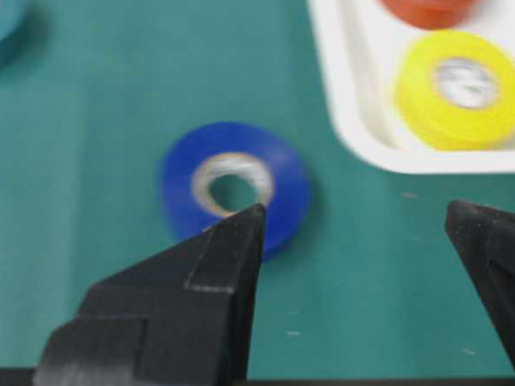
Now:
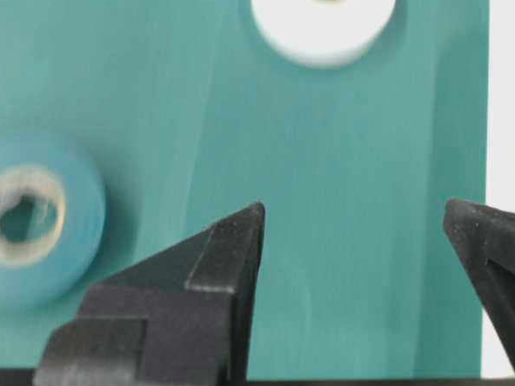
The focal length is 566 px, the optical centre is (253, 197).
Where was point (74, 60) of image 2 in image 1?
out of view
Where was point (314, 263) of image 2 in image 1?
[201, 22]
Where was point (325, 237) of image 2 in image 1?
[208, 5]
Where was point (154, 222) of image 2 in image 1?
[69, 12]
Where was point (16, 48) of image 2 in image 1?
out of view
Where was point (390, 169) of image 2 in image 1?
out of view
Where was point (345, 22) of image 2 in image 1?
out of view
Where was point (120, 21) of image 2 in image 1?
out of view
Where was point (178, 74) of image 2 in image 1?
out of view
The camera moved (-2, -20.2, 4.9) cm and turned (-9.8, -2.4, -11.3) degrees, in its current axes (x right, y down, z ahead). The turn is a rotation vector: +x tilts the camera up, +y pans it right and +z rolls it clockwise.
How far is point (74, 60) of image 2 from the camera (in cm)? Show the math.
In image 1: out of view, so can't triangulate
Depth ≈ 29.3 cm
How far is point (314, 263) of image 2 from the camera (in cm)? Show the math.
In image 1: (201, 22)
Lens distortion: small
Corrected for the turn = (201, 22) rotated by (9.8, 2.4, 11.3) degrees = (270, -95)
Parallax in y = -95 - 263 = -358 px
Pixels from centre = -95 - 197 = -292 px
Depth = (focal length × move down - pixels from centre × move ahead) / parallax = (566 × (-20.2) - (-292) × 4.9) / (-358) = (-11433.2 - (-1430.8)) / (-358) = -10002.4 / (-358) = 27.9 cm
